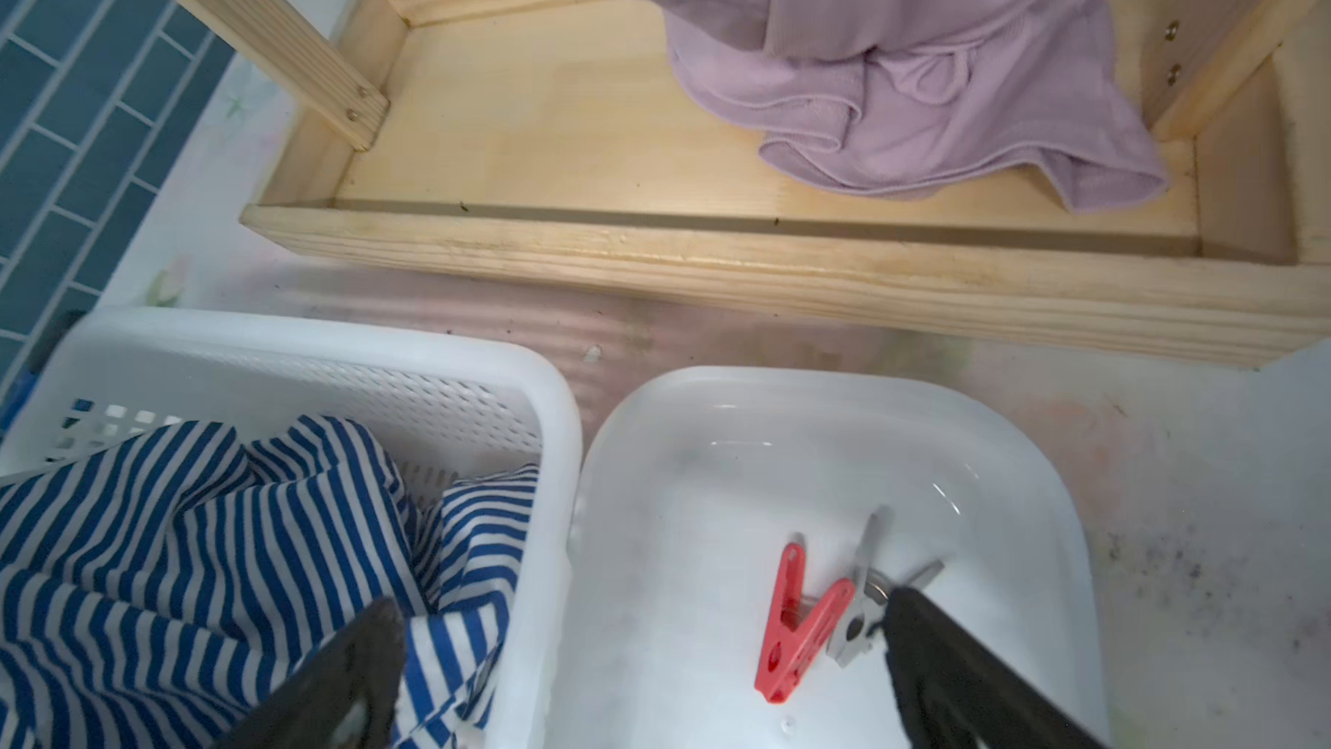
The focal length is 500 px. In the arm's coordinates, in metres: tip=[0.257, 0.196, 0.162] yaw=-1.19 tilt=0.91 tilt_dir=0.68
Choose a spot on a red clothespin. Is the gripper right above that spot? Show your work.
Red clothespin: pixel (795, 637)
Where the gripper would land: (749, 581)
Error right in the picture ~ 0.018 m
Error up in the picture ~ -0.018 m
Picture right, in the arm's axes = (cos(yaw), sin(yaw)) = (cos(-1.19), sin(-1.19)) = (0.372, -0.928)
Picture up, in the arm's axes = (-sin(yaw), cos(yaw)) = (0.928, 0.372)
Move = error right * picture right + error up * picture up = 0.018 * (0.372, -0.928) + (-0.018) * (0.928, 0.372) = (-0.010, -0.023) m
Target = tip + move = (0.257, 0.196) + (-0.010, -0.023) = (0.247, 0.173) m
Length of the move = sqrt((-0.010)**2 + (-0.023)**2) = 0.025 m
Lined up (within 0.02 m)? 0.025 >= 0.02, so no
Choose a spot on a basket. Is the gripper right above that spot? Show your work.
Basket: pixel (467, 407)
Where the gripper would land: (749, 581)
Error right in the picture ~ -0.112 m
Error up in the picture ~ 0.065 m
Picture right, in the arm's axes = (cos(yaw), sin(yaw)) = (cos(-1.19), sin(-1.19)) = (0.372, -0.928)
Picture up, in the arm's axes = (-sin(yaw), cos(yaw)) = (0.928, 0.372)
Move = error right * picture right + error up * picture up = -0.112 * (0.372, -0.928) + 0.065 * (0.928, 0.372) = (0.019, 0.128) m
Target = tip + move = (0.257, 0.196) + (0.019, 0.128) = (0.276, 0.324) m
Length of the move = sqrt(0.019**2 + 0.128**2) = 0.129 m
Lined up (within 0.02 m)? 0.129 >= 0.02, so no
